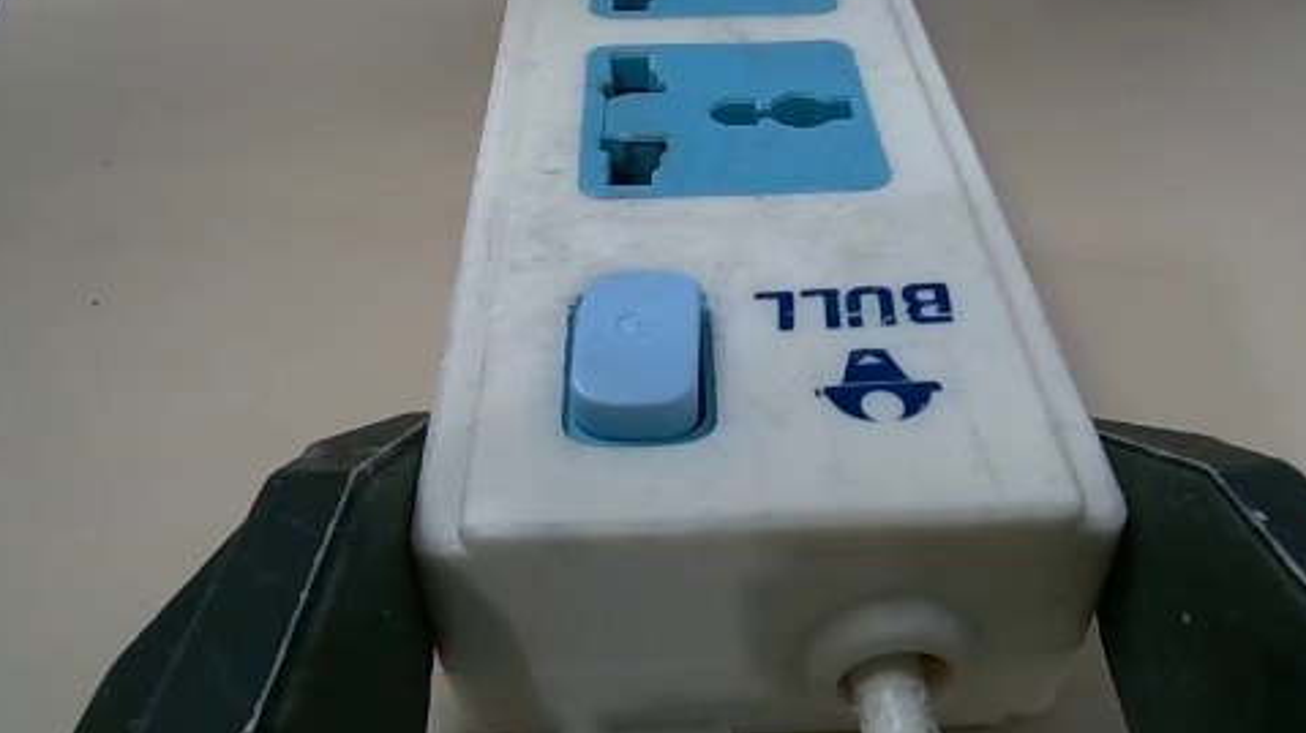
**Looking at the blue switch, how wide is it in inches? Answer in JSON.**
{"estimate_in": 0.4}

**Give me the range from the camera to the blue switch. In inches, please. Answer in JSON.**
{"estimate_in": 3.3}

